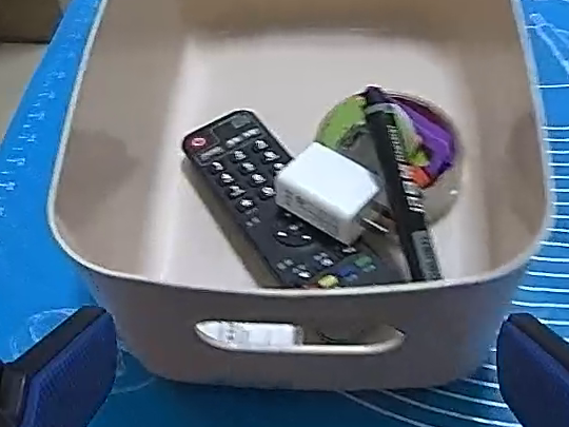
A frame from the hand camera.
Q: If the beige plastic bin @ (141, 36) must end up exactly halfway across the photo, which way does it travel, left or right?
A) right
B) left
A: A)
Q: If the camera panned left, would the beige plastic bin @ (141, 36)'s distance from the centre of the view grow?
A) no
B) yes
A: A)
